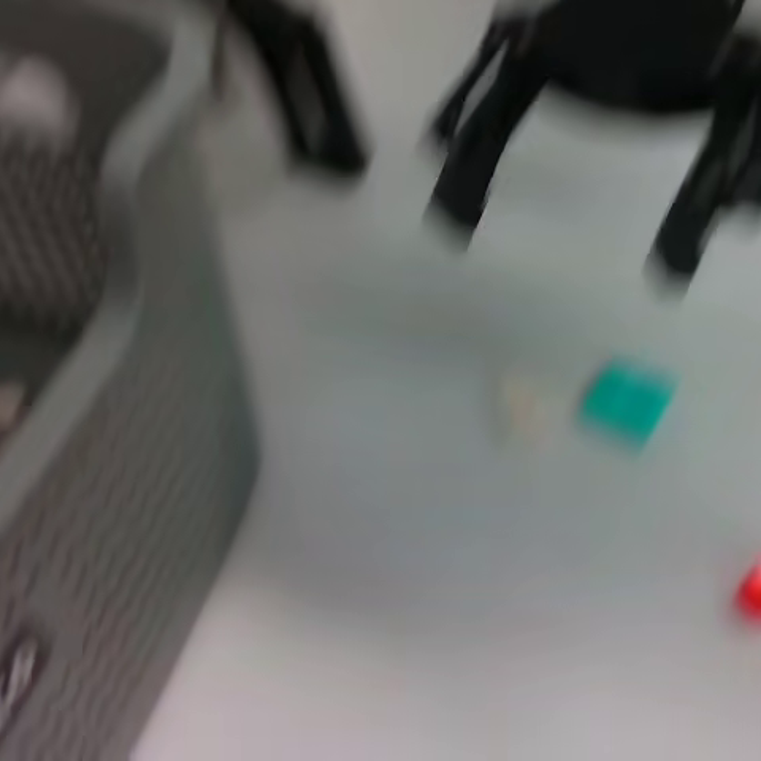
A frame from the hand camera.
If this image were projected onto a see-through screen, is the teal block @ (627, 400) on the right or left for viewers on the projector's side?
=> right
Would tapping the teal block @ (627, 400) from the right move it closer to the middle of the image?
=> yes
